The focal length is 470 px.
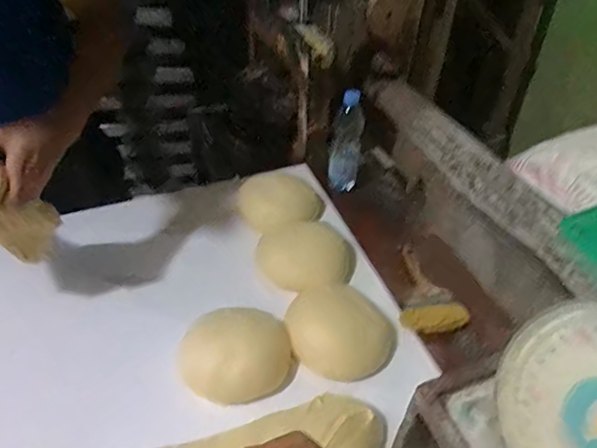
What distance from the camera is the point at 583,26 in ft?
5.931

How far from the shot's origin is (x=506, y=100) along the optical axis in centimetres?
208.3

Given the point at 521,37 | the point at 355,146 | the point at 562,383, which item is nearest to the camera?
the point at 562,383

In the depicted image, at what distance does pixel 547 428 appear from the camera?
0.447 metres

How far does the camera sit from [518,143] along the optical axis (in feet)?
6.988

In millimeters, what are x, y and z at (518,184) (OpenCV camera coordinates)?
(558, -100, 1182)

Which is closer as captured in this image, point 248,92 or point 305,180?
point 305,180

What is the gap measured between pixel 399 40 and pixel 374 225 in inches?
24.34

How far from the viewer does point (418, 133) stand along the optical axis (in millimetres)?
1344

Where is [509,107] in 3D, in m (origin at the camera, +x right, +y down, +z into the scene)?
(0.947, -0.521, 2.091)

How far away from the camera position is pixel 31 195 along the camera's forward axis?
668 millimetres

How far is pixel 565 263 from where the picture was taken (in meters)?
0.999

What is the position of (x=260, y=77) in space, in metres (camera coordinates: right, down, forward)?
(-0.102, -0.396, 1.263)

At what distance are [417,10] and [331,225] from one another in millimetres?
754

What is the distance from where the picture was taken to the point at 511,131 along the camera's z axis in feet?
6.982

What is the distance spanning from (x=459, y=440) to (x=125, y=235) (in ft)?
3.045

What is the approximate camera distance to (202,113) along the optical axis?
137.4 centimetres

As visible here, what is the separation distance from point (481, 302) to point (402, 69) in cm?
85.9

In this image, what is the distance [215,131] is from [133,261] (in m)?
0.571

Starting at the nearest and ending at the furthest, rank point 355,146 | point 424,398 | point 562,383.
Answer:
point 562,383
point 424,398
point 355,146

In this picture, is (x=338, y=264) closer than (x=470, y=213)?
Yes

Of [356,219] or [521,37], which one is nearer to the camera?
[356,219]

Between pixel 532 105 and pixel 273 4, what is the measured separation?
1.411 m
